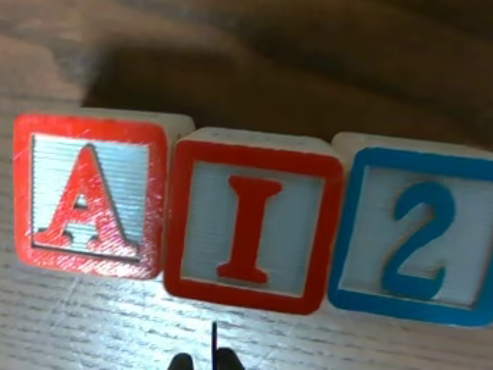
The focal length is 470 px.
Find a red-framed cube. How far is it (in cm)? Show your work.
Location: (257, 182)
Opposite edges: (170, 208), (335, 230)
Size in the image = √((335 - 170)² + (230 - 208)²) = 166 px
Physical size ≈ 2.9 cm
Distance = focal length · physical size / size in the image = 470 · 2.9 / 166 = 8.2 cm
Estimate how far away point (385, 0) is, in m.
0.097
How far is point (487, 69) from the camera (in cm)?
9.8
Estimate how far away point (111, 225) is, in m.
0.087
